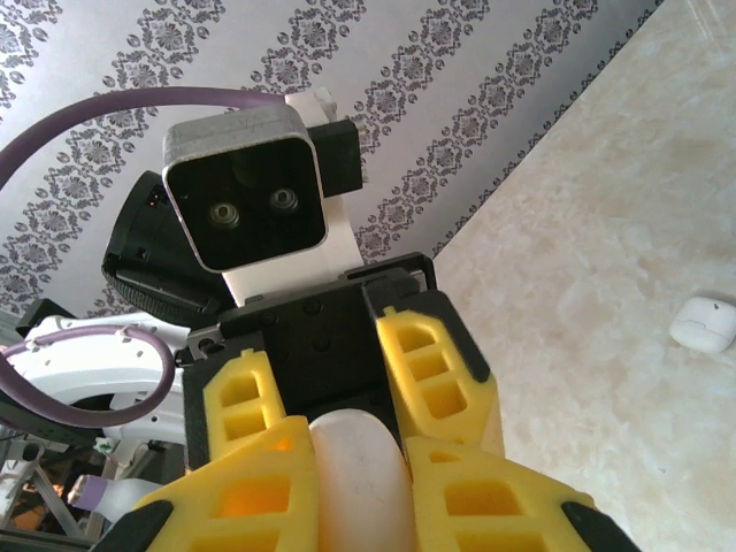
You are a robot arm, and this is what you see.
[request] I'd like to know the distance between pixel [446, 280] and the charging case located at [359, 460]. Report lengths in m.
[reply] Approximately 0.619 m.
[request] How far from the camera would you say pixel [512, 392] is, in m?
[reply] Approximately 0.500 m.
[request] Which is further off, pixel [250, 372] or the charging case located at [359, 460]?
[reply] Pixel [250, 372].
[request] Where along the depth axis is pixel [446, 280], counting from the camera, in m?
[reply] Approximately 0.685 m.
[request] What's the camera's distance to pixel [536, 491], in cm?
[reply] Approximately 6.5 cm.
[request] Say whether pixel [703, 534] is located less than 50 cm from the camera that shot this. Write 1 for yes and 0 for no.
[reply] 1
